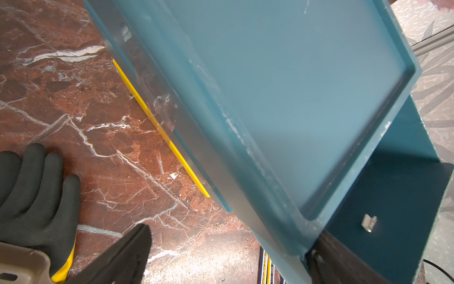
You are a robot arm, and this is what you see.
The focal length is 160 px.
distance left right from fingers to the black glove at <40, 200>? Answer in millimeters. Positive means right. Answer: -223
Report the distance the black glove at <40, 200> lies ahead of the fingertips along the gripper's heading. Answer in millimeters. Answer: 78
